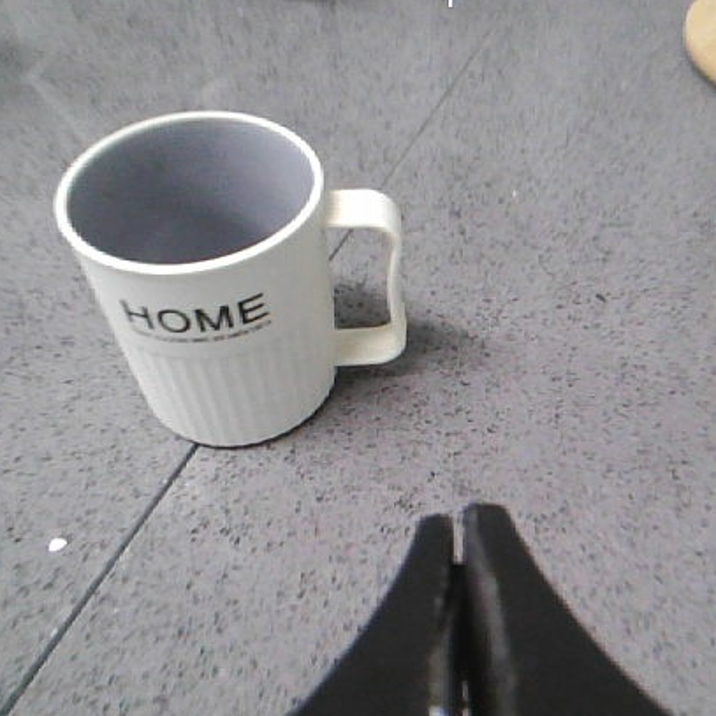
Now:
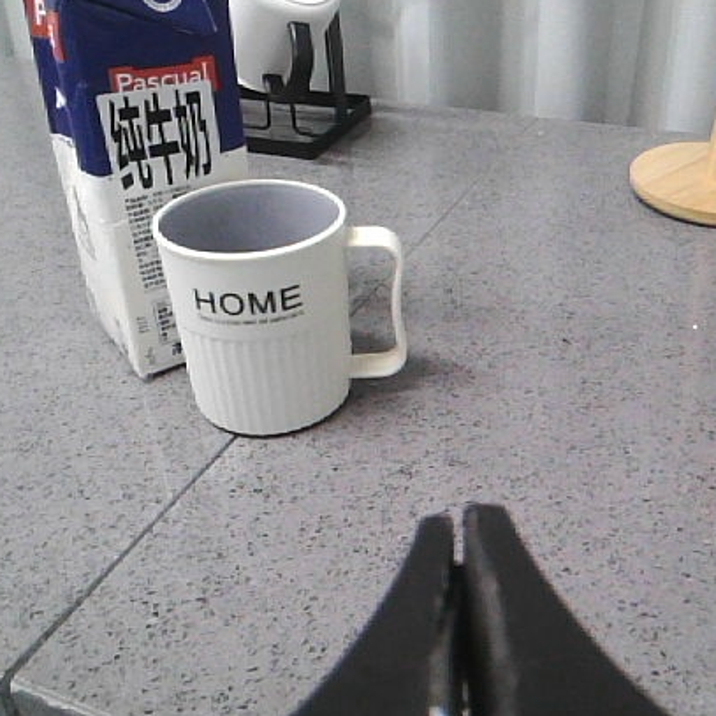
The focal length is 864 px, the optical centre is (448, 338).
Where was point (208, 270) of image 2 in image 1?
[138, 282]
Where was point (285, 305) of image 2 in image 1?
[246, 318]
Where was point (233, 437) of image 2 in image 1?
[193, 447]
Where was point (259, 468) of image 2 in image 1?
[226, 496]
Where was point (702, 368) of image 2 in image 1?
out of view
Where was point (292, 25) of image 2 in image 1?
out of view
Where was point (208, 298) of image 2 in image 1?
[141, 312]
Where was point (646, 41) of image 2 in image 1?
out of view
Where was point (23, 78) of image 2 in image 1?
out of view
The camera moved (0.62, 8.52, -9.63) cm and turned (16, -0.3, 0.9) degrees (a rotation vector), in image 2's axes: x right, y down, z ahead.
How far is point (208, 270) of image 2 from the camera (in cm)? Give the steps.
In image 1: (138, 282)
Lens distortion: small
With the camera's turn undone = (138, 282) rotated by (-16, 0.3, -0.9) degrees = (137, 531)
Parallax in y = 531 - 270 = 261 px
Pixels from centre = 531 - 338 = 193 px
Depth = (focal length · move down - pixels from centre · move ahead) / parallax = (864 · 8.52 - 193 · (-9.63)) / 261 = (7361.28 - (-1858.59)) / 261 = 9219.87 / 261 = 35.3 cm
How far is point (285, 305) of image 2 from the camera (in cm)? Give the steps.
In image 1: (246, 318)
Lens distortion: small
With the camera's turn undone = (246, 318) rotated by (-16, 0.3, -0.9) degrees = (246, 567)
Parallax in y = 567 - 305 = 262 px
Pixels from centre = 567 - 338 = 229 px
Depth = (focal length · move down - pixels from centre · move ahead) / parallax = (864 · 8.52 - 229 · (-9.63)) / 262 = (7361.28 - (-2205.27)) / 262 = 9566.55 / 262 = 36.5 cm
